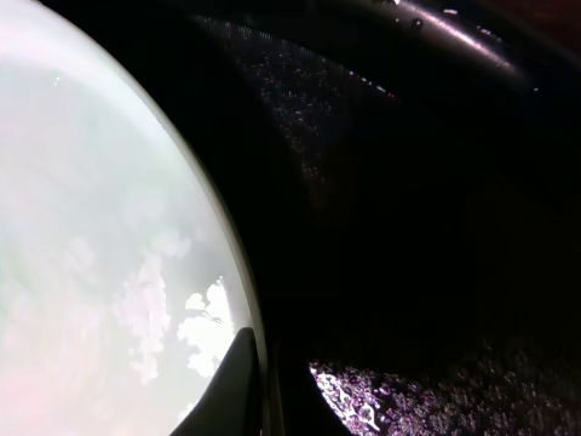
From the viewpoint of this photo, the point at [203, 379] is 11 cm away.
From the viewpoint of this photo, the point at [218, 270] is 10 cm away.
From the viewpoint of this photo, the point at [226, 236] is 10 cm away.
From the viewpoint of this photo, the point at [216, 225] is 10 cm away.
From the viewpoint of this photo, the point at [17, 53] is 10 cm away.
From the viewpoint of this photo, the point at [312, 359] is 10 cm away.
